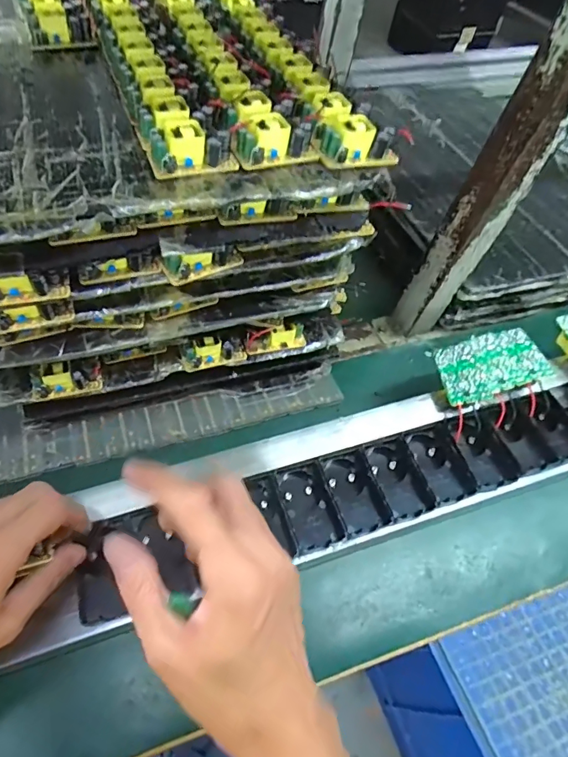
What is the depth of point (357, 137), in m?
0.332
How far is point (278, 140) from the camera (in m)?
0.325
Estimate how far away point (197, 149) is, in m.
0.314
